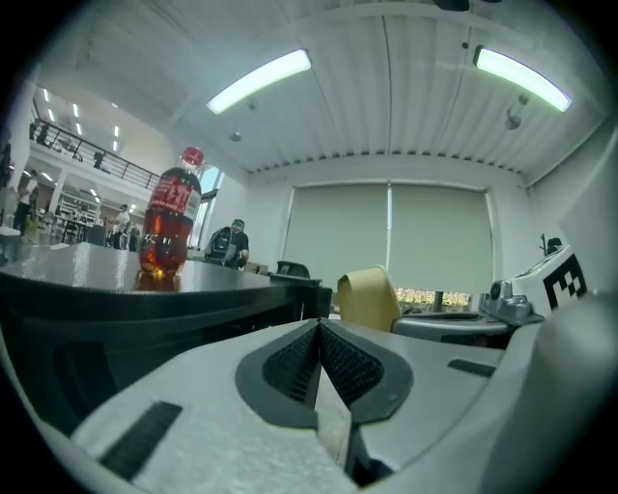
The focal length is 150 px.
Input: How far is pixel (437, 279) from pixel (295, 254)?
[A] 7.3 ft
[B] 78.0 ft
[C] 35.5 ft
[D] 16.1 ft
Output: A
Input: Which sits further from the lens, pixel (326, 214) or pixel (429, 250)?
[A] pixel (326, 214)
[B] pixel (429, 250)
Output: A
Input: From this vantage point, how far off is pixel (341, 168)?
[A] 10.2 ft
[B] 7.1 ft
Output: B
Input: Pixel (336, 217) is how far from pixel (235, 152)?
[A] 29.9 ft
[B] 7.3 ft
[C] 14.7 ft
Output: B
